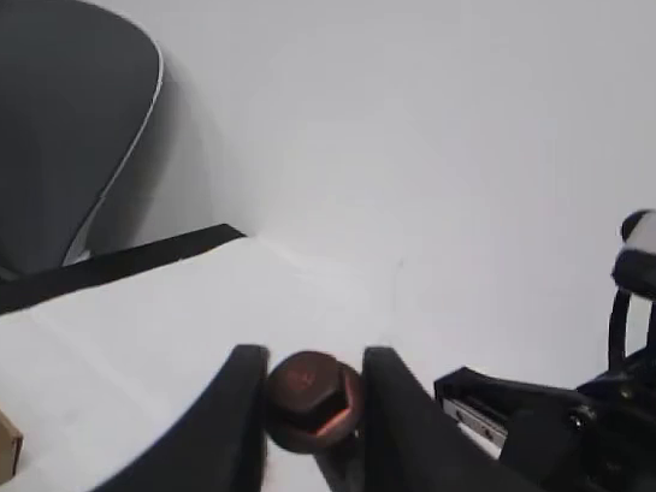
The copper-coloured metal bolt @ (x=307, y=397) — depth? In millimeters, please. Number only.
106
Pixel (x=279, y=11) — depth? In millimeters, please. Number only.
823
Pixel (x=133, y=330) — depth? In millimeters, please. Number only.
657
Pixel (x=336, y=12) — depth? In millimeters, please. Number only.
776
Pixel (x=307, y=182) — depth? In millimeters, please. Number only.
873
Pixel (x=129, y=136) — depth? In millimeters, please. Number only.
932
